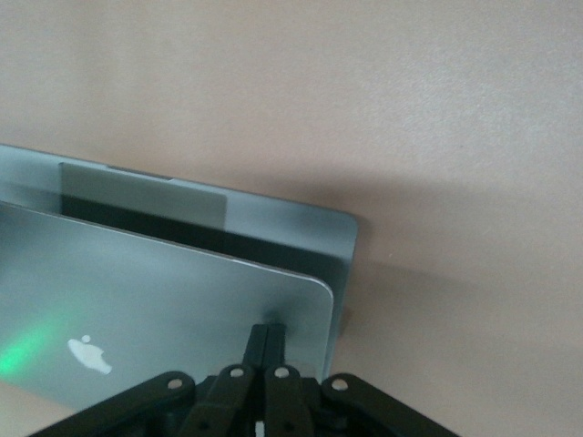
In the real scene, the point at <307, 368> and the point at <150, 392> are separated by 8.6cm, point to point.
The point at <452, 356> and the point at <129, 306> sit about 18.9cm from each other.
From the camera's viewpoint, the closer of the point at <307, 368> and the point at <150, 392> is the point at <150, 392>.
